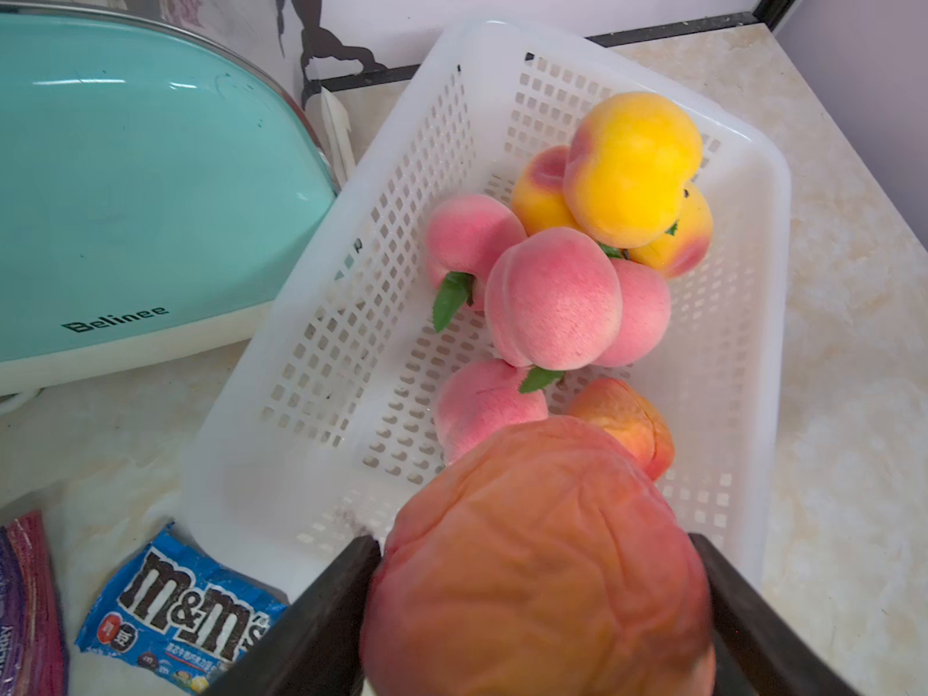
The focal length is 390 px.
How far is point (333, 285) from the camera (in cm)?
19.9
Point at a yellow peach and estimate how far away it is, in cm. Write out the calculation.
Pixel: (634, 159)
Edge pixels: (571, 143), (682, 191)
Size in the image = sqrt((682 - 571)**2 + (191 - 143)**2) = 121 px
True size ~ 7.0 cm
Distance from the camera = focal length * true size / size in the image = 390 * 7.0 / 121 = 22.6 cm
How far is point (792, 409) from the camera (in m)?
0.349
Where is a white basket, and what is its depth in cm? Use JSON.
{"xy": [314, 452], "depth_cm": 21.7}
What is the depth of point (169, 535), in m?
0.223
